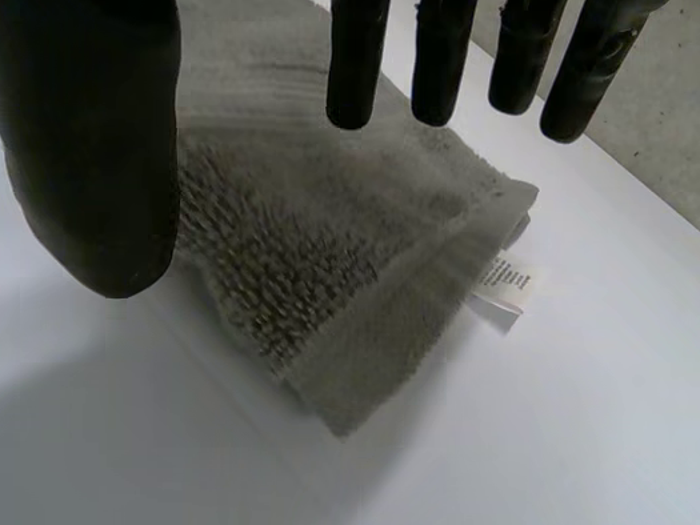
Depth to the spot at pixel (651, 31), please. 50.1 centimetres
how far between the spot at pixel (651, 31) and the spot at pixel (616, 91) 6.2 centimetres
At what distance from the camera does the spot at pixel (408, 52) appear? 49.6 centimetres
I want to know how far the spot at pixel (408, 52) is from the spot at pixel (646, 77). 24.3 centimetres
